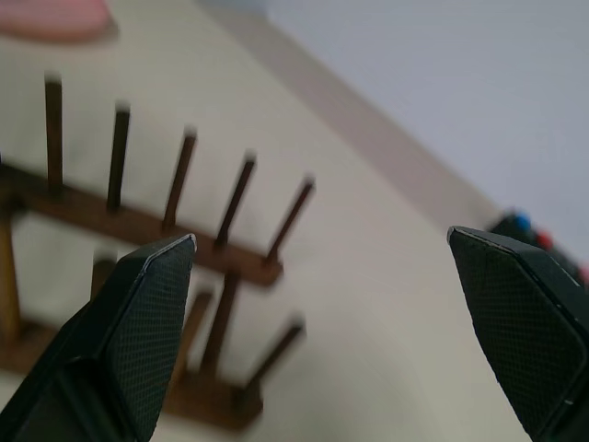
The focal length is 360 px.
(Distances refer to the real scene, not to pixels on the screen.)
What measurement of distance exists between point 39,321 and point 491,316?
18.0cm

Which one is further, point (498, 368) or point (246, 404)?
point (246, 404)

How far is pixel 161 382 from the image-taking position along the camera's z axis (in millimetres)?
76

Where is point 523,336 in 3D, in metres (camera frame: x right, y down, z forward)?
(0.046, 0.023, 0.070)

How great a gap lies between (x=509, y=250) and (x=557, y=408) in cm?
3.0

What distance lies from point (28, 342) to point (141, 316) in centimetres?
12.6

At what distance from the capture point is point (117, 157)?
189 mm

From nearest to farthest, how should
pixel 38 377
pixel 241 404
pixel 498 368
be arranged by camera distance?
pixel 38 377 → pixel 498 368 → pixel 241 404

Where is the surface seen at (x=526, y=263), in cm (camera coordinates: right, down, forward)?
(4.7, 0.8, 7.1)

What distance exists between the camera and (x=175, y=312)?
0.087 meters

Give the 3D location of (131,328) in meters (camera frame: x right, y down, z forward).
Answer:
(-0.028, 0.019, 0.064)

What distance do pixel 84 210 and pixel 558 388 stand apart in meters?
0.223

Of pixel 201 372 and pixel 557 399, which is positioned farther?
pixel 201 372

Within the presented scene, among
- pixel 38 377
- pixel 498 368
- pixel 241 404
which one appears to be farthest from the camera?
pixel 241 404

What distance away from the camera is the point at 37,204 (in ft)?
0.662

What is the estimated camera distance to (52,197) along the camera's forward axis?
206 mm

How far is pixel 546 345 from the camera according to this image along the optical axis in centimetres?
6.4

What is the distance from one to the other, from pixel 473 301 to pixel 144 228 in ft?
0.611

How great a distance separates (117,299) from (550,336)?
3.04 inches

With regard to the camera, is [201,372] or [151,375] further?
[201,372]

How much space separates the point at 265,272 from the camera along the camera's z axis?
24.1 cm

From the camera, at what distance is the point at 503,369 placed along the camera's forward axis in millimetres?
76

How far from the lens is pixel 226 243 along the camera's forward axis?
0.786 ft
